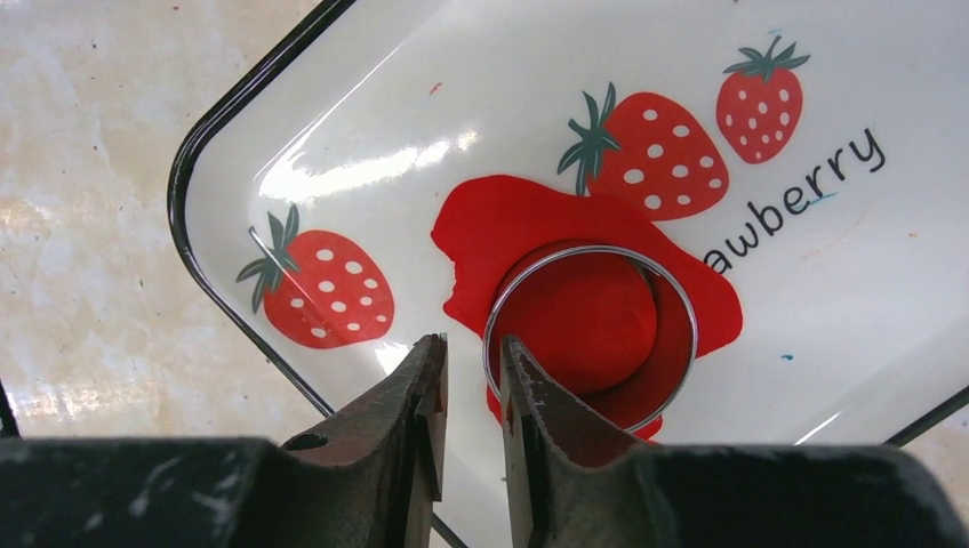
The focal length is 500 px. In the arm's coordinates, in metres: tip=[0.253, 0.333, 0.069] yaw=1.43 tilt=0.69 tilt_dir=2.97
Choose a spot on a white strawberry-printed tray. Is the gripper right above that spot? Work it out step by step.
White strawberry-printed tray: pixel (745, 126)
Where the gripper would land: (471, 306)
Gap right in the picture ≈ 0.104 m
Gap up in the picture ≈ 0.071 m
Picture right, in the arm's axes = (cos(yaw), sin(yaw)) = (cos(1.43), sin(1.43)) = (0.140, 0.990)
Picture up, in the arm's axes = (-sin(yaw), cos(yaw)) = (-0.990, 0.140)
Move = gap right · picture right + gap up · picture up = 0.104 · (0.140, 0.990) + 0.071 · (-0.990, 0.140) = (-0.056, 0.113) m
New position = tip + move = (0.253, 0.333) + (-0.056, 0.113) = (0.197, 0.446) m
Distance to move = √((-0.056)² + 0.113²) = 0.126 m
Lined up (within 0.02 m)? 0.126 ≥ 0.02, so no
